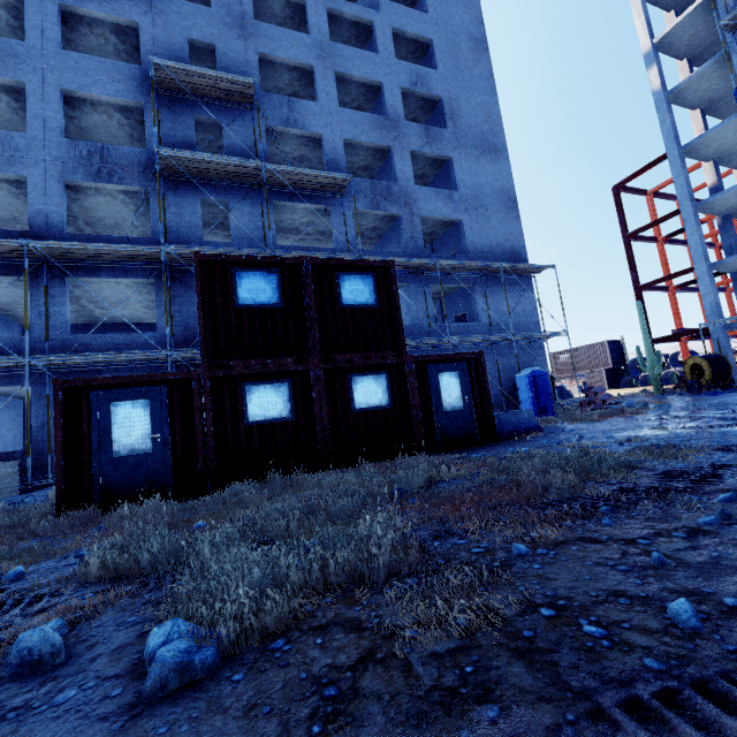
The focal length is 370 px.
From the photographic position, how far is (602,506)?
3697 millimetres

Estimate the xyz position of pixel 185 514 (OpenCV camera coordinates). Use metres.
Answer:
(-2.83, 2.26, 5.72)

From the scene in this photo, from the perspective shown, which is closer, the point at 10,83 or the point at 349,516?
the point at 349,516

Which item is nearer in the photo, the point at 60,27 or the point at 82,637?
the point at 82,637

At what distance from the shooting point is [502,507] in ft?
13.3

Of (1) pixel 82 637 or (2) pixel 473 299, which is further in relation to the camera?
(2) pixel 473 299

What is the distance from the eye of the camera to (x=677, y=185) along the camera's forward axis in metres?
24.1

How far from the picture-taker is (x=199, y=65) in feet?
63.0

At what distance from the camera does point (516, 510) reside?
3928 mm

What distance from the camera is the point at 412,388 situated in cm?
950

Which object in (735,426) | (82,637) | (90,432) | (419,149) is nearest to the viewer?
(82,637)

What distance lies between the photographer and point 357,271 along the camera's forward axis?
9.54 m

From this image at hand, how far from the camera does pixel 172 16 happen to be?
17062 mm

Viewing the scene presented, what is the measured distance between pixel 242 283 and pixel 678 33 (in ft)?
115

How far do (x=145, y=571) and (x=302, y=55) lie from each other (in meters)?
24.2

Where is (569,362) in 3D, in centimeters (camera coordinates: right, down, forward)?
(2070, -65, 3797)

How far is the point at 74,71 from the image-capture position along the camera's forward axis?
1516cm

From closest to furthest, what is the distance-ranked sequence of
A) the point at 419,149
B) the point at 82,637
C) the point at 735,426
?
the point at 82,637
the point at 735,426
the point at 419,149

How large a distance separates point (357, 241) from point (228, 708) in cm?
2403

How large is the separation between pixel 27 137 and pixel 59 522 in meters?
16.3

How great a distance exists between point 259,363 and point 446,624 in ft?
22.8

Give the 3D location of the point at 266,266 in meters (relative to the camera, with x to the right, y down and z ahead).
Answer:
(-2.40, -2.40, 8.70)

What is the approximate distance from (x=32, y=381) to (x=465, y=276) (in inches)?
787
